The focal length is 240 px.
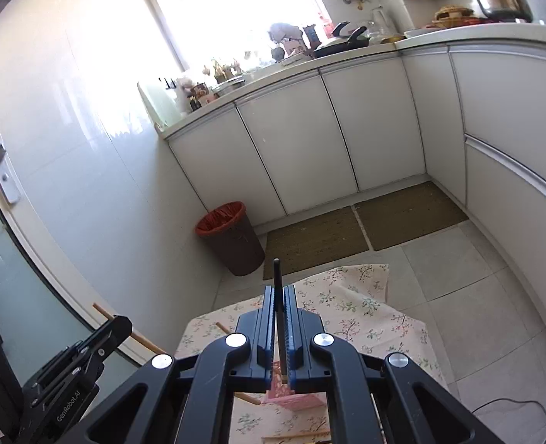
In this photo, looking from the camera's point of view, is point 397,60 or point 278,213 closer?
point 397,60

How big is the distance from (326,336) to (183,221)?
1087mm

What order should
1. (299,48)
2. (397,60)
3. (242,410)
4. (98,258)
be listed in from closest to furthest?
(242,410) < (98,258) < (397,60) < (299,48)

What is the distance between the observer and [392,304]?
695 mm

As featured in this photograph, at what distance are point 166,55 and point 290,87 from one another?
3.542 feet

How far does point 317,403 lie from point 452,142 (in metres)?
0.97

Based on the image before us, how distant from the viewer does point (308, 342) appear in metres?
0.08

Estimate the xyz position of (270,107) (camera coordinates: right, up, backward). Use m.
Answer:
(-0.012, 0.516, -0.981)

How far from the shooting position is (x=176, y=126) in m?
1.02

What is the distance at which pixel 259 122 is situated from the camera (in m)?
1.02

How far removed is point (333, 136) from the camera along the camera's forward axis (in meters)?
1.04

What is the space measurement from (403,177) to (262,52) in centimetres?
121.5

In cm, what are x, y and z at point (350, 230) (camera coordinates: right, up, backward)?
(37.0, -4.1, -110.4)

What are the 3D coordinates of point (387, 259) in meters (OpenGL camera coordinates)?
(0.457, -0.146, -0.867)

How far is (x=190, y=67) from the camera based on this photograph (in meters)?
1.42

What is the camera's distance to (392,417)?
1.77 inches

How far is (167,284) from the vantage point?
832 millimetres

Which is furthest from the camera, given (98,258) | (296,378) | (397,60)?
(397,60)

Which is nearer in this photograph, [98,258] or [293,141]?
[98,258]

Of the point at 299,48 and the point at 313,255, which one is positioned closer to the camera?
the point at 313,255

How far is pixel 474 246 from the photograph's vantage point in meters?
0.69

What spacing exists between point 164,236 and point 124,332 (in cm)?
83.0

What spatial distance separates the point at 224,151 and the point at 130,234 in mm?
598
